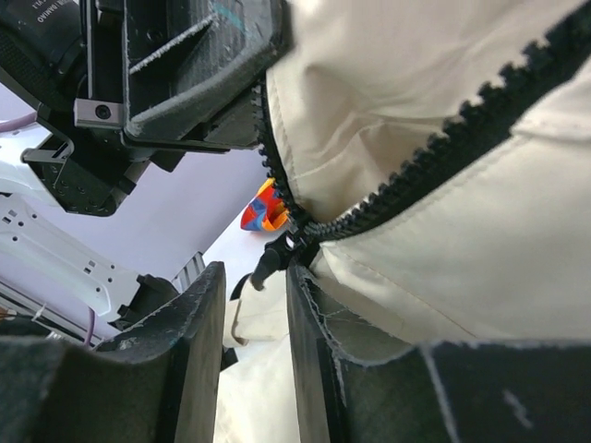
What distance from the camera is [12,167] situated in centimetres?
28.9

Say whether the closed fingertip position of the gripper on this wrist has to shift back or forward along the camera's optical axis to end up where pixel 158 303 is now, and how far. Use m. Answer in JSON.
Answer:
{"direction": "forward", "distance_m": 0.365}

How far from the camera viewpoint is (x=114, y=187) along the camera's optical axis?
0.27 m

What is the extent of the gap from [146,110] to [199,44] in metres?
0.03

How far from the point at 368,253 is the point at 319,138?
1.37 inches

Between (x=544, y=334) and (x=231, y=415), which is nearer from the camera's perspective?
(x=544, y=334)

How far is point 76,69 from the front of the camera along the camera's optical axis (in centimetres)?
21.6

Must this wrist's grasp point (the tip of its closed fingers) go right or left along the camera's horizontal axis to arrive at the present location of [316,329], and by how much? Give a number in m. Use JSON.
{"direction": "right", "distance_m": 0.020}

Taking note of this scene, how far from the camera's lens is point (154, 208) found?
0.80m

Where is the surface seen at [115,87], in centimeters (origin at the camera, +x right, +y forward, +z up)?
(-7.8, 16.6, 5.8)

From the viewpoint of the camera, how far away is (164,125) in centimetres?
14.4

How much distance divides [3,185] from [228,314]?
1.062 feet

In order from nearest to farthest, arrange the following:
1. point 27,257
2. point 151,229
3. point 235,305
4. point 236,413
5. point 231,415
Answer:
point 236,413 → point 231,415 → point 27,257 → point 235,305 → point 151,229

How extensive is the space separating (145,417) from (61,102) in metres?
0.24

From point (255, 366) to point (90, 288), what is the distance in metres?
0.25

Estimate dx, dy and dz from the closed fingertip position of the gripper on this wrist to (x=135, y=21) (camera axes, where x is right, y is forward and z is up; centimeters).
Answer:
(-4.7, 0.2, 9.5)

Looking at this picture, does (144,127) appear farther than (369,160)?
Yes

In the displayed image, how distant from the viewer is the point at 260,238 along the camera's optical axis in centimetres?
69.0

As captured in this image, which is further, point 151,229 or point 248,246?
point 151,229

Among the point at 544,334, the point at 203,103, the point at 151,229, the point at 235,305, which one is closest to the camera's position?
the point at 544,334

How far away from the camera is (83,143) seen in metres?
0.26

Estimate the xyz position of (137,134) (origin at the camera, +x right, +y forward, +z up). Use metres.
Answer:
(-0.062, 0.151, 0.034)

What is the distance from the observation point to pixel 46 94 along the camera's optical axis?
22.6 cm

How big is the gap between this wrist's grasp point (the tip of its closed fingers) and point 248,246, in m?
0.56

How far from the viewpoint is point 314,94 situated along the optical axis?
0.338ft

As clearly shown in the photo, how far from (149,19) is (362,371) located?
0.16 meters

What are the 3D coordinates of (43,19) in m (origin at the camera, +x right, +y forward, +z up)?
(-0.135, 0.202, 0.109)
